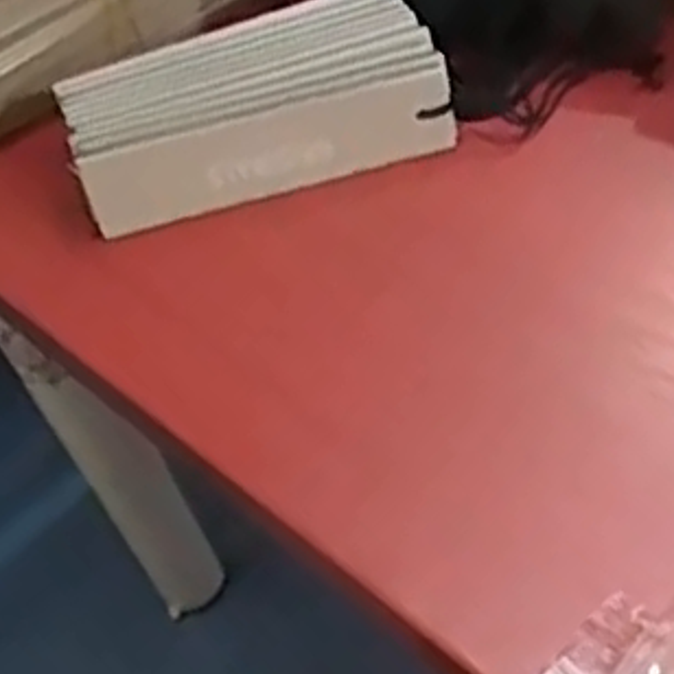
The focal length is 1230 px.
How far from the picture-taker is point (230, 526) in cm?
114.7

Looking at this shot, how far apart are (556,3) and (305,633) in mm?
798

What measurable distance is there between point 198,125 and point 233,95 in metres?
0.017

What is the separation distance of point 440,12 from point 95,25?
130 millimetres

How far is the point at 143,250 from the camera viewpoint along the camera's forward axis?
1.412 feet

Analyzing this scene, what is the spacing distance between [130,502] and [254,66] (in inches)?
27.38

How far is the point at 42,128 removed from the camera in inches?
18.52

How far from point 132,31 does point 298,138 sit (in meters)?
0.099

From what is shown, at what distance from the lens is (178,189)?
1.394 ft

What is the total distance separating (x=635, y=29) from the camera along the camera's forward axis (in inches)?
18.32

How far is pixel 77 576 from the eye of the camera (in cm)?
115.5

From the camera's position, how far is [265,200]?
432 millimetres

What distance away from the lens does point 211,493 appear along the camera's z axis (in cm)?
112.2

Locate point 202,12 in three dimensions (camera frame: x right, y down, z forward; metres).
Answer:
(-0.054, -0.131, 0.498)

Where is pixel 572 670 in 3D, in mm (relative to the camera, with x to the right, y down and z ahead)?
(60, 85, 312)

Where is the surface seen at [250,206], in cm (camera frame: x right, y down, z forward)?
(-3.0, -4.5, 43.2)

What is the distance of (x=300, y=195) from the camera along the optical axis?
17.03 inches
